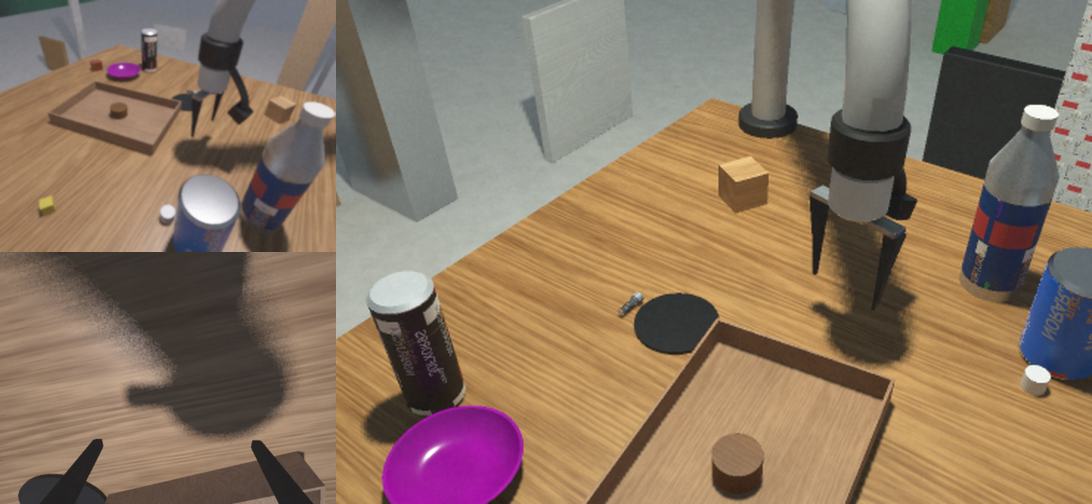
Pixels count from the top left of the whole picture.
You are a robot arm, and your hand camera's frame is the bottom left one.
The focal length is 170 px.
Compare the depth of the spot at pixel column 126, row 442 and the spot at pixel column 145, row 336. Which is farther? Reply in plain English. The spot at pixel column 126, row 442, it's more distant.
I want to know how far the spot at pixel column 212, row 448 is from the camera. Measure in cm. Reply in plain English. About 13.8 centimetres.
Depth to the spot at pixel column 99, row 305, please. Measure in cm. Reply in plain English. I'd say 9.9 centimetres.
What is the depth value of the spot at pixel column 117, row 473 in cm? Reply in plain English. Roughly 15.4 centimetres.
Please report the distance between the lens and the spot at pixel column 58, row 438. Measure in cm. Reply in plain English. 14.1 centimetres or so.
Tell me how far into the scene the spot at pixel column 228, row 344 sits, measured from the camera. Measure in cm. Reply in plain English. It's 10.4 centimetres away.
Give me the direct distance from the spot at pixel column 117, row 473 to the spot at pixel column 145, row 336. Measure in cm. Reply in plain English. Around 12.8 centimetres.
